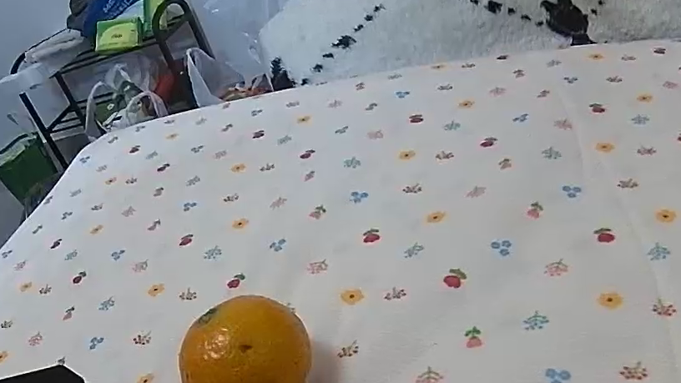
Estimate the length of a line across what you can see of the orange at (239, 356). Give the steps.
Physical size ~ 3.9 cm
Edges: (178, 364), (310, 348)
Size in pixels = sqrt((310 - 178)**2 + (364 - 348)**2) = 133 px
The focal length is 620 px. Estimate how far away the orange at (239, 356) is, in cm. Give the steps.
Distance = focal length * physical size / size in pixels = 620 * 3.9 / 133 = 18.2 cm
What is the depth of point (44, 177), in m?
2.044
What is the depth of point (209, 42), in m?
1.859
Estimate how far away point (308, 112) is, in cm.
33.8
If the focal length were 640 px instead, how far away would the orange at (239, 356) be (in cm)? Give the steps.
Distance = focal length * physical size / size in pixels = 640 * 3.9 / 133 = 18.8 cm
